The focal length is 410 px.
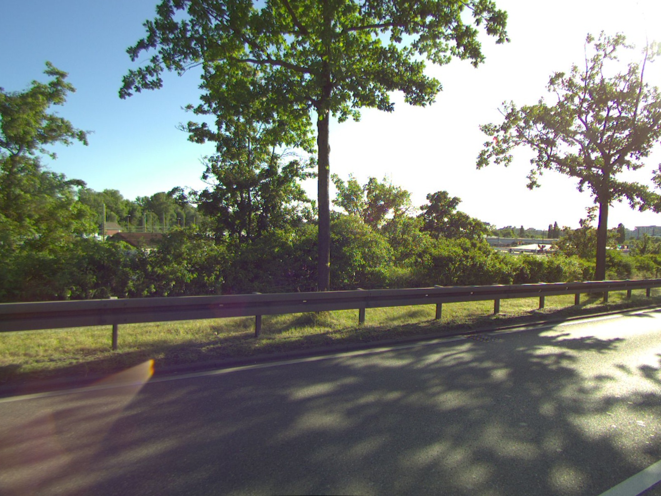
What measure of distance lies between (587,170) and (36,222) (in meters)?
18.3

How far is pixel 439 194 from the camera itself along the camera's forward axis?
2442 cm

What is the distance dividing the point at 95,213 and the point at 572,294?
16403 millimetres

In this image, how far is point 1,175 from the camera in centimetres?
1186

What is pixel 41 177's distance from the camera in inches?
512

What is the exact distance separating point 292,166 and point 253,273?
368 centimetres

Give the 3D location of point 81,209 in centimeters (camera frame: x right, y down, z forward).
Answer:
(-932, -139, 1497)

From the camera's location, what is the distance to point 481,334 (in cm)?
748

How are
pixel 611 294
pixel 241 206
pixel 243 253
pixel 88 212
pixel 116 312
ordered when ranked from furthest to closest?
pixel 88 212
pixel 611 294
pixel 241 206
pixel 243 253
pixel 116 312

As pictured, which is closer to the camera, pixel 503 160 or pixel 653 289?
pixel 503 160

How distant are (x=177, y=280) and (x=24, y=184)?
21.5ft

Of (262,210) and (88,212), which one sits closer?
(262,210)

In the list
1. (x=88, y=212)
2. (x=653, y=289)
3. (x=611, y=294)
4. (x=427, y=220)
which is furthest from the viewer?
(x=427, y=220)

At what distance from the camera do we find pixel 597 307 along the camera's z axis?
1120 centimetres

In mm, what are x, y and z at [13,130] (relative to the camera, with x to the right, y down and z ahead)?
(-8961, -3174, 11251)

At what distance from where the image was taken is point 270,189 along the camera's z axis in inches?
501

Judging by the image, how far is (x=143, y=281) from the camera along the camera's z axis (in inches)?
348

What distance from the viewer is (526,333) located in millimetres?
7655

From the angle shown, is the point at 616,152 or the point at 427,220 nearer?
the point at 616,152

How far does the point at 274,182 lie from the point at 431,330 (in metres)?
6.90

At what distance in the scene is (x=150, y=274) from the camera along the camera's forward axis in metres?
9.24

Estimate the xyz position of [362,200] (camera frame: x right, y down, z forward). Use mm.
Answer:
(1229, -1739, 15601)

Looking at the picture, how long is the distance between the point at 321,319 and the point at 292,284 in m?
3.55
